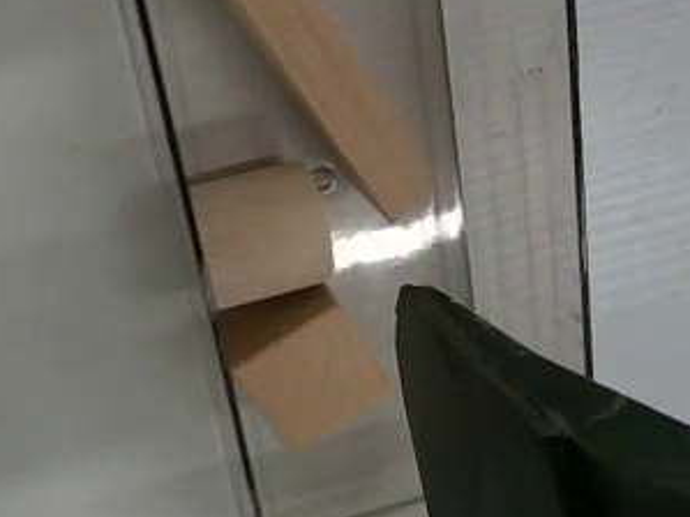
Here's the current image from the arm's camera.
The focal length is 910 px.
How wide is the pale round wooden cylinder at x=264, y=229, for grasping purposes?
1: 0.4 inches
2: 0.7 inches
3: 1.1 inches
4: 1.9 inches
3
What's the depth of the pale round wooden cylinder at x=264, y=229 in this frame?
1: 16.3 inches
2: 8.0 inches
2
